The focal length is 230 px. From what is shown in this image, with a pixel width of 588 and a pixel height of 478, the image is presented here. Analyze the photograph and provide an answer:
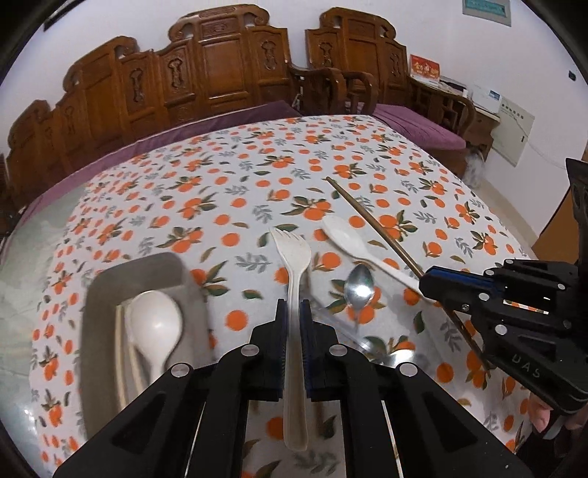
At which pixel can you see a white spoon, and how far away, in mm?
[156,323], 172 mm

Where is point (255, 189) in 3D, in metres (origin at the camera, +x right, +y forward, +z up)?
(-0.057, 0.325, 0.091)

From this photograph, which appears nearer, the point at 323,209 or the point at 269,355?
the point at 269,355

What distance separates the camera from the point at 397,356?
17.2 cm

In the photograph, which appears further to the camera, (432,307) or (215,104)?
(215,104)

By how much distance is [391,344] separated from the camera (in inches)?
7.10

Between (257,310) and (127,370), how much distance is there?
153 mm

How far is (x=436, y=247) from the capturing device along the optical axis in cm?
25.2

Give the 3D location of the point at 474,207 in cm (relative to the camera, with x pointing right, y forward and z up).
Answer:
(33.0, 30.9, 7.7)

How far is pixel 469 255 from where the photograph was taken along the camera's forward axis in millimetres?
242

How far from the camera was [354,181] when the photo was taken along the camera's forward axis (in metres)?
0.339

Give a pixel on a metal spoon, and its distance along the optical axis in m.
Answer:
[359,287], 0.202 m

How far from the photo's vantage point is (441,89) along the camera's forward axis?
3.177 ft

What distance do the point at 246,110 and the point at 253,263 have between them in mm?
983

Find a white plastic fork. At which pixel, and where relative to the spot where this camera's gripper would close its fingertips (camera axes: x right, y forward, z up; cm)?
[294, 264], offset (0.1, 3.4, 2.4)

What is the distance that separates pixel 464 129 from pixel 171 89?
152.4 cm

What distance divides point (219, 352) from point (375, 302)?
154mm

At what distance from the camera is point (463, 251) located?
9.72 inches

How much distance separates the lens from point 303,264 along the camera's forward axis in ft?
0.544

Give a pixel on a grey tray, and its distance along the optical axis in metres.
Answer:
[109, 278], 0.174 metres

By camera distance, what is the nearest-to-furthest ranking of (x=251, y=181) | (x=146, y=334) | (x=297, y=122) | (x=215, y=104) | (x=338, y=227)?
1. (x=146, y=334)
2. (x=338, y=227)
3. (x=251, y=181)
4. (x=297, y=122)
5. (x=215, y=104)
